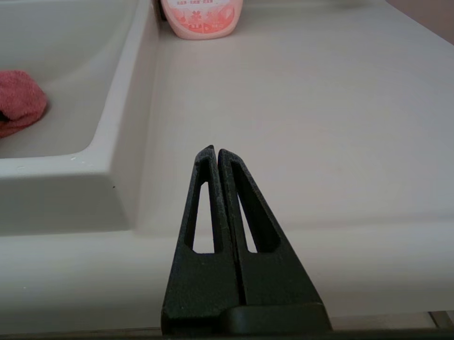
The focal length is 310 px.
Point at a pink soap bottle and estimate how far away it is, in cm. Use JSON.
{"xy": [203, 19], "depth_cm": 38.8}
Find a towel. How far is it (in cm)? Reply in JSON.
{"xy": [7, 90], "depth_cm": 32.5}
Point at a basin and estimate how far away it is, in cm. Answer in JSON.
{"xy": [45, 181], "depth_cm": 16.9}
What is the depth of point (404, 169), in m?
0.237
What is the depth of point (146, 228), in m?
0.203
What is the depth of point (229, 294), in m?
0.069
